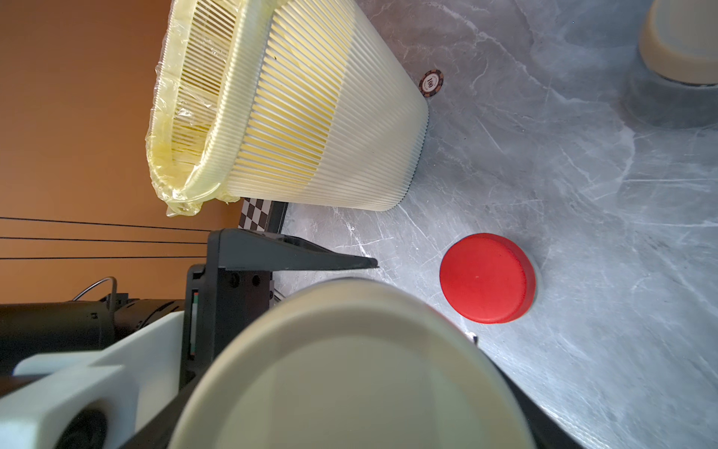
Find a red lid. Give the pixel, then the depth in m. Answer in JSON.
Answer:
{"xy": [486, 277], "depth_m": 0.202}

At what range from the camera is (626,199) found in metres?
0.25

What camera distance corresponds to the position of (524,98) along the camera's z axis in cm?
31.6

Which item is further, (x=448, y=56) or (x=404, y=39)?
(x=404, y=39)

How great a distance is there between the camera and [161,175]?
0.859 feet

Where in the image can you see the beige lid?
(349, 369)

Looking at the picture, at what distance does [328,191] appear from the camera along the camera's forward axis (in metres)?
0.29

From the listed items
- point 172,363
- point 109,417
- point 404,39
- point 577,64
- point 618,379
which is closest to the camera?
point 109,417

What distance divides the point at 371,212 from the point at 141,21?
640 mm

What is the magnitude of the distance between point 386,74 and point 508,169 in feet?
0.62

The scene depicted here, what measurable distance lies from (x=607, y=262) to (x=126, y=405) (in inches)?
14.85

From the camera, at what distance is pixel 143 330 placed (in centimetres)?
11.4

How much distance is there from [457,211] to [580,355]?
192mm

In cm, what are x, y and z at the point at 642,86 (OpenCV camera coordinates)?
(29.0, -12.2, 24.9)

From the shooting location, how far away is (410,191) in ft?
1.34

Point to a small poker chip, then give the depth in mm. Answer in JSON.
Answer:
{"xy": [431, 82], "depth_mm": 401}

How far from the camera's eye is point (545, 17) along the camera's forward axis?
1.014ft

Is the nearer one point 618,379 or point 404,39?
point 618,379

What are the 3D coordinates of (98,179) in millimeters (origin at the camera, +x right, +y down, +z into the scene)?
(-550, -81, 548)

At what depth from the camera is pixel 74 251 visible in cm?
54.2
